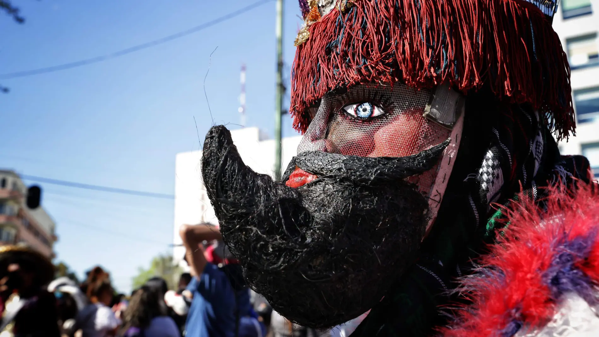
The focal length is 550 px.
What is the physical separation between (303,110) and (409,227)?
54cm

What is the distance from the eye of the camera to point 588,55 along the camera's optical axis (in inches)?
488

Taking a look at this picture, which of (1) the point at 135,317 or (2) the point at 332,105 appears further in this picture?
(1) the point at 135,317

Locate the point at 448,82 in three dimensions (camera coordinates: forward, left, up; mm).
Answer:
(1391, -377, 218)

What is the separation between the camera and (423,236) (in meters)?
1.36

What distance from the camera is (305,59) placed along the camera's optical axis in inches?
60.9

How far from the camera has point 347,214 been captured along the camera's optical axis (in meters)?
1.18

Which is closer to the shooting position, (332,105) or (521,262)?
(521,262)

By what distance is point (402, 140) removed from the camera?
136cm

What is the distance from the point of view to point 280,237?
1.16 meters

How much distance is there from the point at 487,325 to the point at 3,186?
84.7 feet

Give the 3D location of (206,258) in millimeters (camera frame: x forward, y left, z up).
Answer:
(3922, 668, -645)

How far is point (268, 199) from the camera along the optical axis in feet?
3.92

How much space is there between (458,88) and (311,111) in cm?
46

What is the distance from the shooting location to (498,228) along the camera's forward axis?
133cm

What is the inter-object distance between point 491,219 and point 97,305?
4688mm

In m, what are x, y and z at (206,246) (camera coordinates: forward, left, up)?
(3.62, 0.62, -0.51)

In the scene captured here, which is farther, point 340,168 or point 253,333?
point 253,333

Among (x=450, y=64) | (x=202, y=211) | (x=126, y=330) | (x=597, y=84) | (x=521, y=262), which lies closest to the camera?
(x=521, y=262)

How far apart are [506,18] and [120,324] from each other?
4.84 meters

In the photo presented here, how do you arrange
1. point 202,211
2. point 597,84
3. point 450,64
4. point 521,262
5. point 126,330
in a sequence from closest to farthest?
point 521,262, point 450,64, point 202,211, point 126,330, point 597,84

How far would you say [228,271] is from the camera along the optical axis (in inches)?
57.8

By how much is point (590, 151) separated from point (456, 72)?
13190 mm
